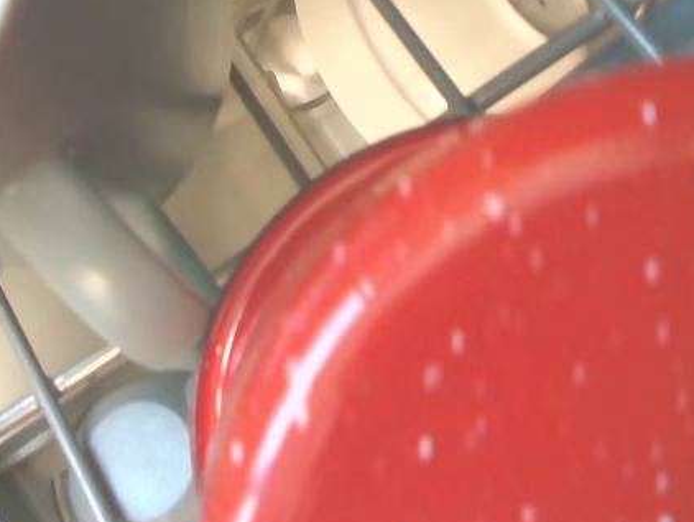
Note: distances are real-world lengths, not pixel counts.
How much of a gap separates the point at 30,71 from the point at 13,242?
0.086ft

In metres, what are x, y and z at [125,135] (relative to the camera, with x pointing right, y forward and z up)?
(-0.030, 0.134, 0.017)

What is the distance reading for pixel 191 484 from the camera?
178 mm

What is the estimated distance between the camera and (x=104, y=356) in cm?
19.0

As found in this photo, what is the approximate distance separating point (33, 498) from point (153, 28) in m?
0.106

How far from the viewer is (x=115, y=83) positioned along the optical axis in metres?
0.125

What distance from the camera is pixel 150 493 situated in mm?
178

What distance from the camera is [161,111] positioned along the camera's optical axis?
142 millimetres

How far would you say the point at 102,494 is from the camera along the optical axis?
0.589ft

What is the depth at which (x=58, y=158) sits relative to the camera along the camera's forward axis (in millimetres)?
119

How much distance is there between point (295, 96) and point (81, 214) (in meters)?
0.423

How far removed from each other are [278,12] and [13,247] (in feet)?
1.389

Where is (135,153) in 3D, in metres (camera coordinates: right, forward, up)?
(-0.030, 0.139, 0.015)

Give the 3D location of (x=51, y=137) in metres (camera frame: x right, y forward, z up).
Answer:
(-0.035, 0.115, 0.014)

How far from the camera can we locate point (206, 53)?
0.152 m

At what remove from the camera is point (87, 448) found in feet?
0.601

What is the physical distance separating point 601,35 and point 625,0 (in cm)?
1.5
